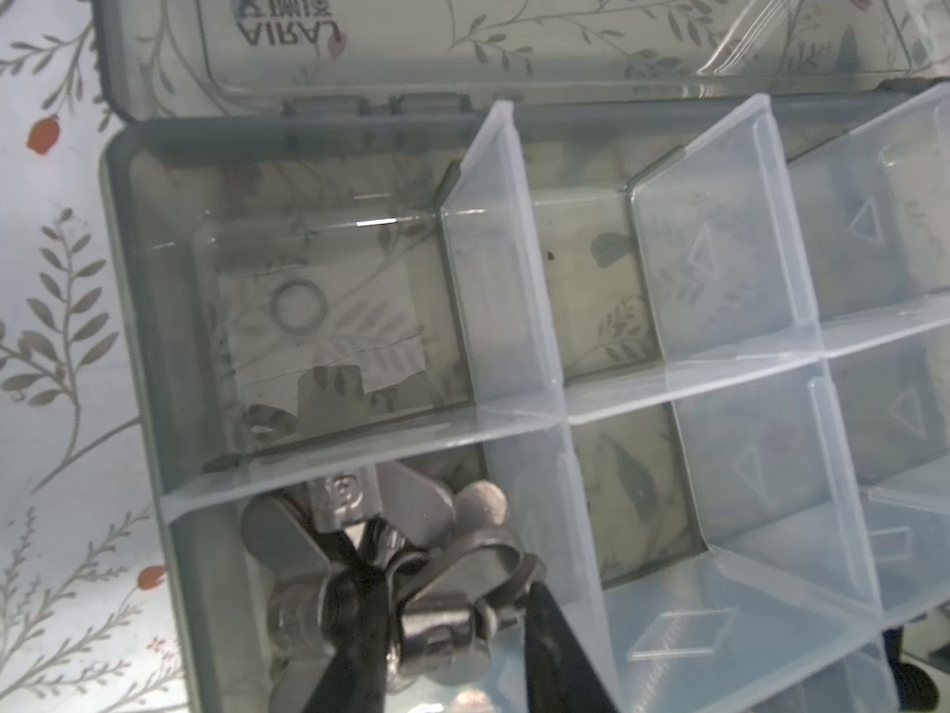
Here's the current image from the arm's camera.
Find a silver winged nut. Give the pixel, then the depth in centimetres.
(440,623), 9 cm

Find a tape measure. Give the pixel, then the depth in centimetres.
not in frame

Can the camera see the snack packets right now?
no

